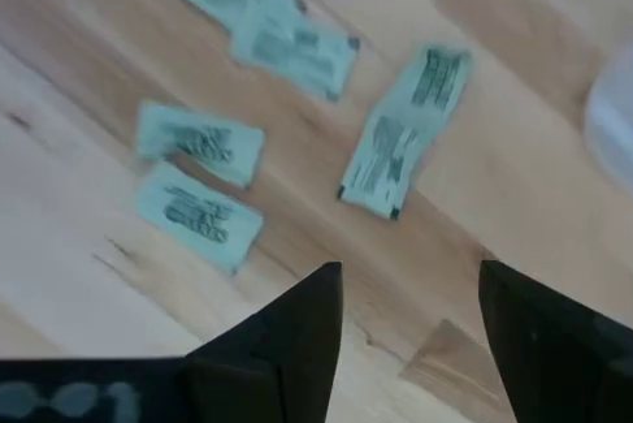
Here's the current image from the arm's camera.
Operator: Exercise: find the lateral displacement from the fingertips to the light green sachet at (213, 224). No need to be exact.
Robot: left: 4 inches
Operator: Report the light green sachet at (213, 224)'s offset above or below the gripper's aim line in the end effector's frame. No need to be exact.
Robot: down: 1 inch
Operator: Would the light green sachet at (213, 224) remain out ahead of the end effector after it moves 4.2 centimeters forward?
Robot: yep
